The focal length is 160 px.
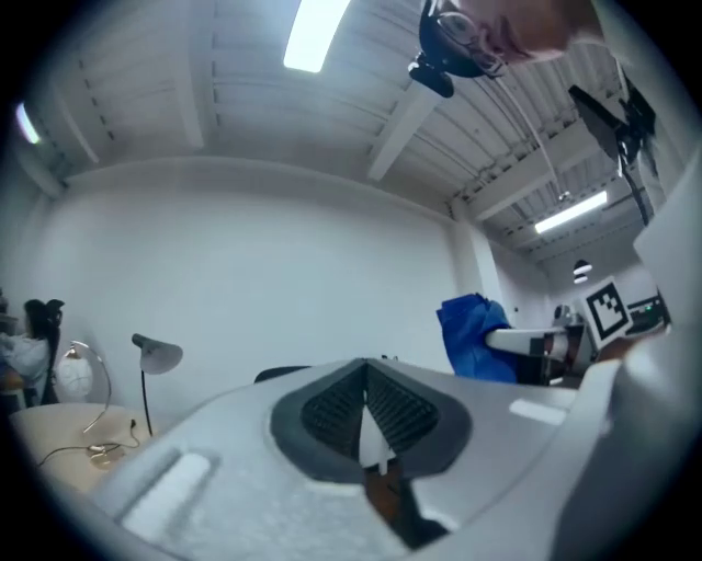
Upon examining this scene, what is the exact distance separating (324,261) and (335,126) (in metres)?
1.139

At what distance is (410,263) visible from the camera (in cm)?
144.2

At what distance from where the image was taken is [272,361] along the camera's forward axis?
2.741 ft

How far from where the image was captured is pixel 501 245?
2.409 meters

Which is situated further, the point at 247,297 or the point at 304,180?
the point at 304,180

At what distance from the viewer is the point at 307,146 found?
3.891 feet

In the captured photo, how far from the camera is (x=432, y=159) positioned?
140.2cm

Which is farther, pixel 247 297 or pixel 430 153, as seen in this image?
pixel 430 153

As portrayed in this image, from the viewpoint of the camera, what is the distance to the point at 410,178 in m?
1.670

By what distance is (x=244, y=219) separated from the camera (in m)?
0.957

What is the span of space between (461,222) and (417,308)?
53.80 inches

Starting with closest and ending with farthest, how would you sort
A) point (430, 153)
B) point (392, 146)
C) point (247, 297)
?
point (247, 297)
point (392, 146)
point (430, 153)

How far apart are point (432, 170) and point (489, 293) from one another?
153.0 centimetres

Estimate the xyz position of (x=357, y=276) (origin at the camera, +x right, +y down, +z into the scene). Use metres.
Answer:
(0.026, -0.021, 1.190)

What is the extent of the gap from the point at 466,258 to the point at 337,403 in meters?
2.165

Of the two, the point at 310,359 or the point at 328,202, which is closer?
the point at 310,359

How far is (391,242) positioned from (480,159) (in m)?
1.456

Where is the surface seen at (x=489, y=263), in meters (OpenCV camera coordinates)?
(1.745, -0.207, 1.767)

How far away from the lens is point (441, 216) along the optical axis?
1785mm

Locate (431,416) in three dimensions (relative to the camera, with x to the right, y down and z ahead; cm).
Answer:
(3.2, 5.6, 5.2)

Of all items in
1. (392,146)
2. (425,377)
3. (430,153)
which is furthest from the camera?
(430,153)

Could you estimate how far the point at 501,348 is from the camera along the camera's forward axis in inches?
5.80

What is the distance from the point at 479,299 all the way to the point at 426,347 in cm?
127.4
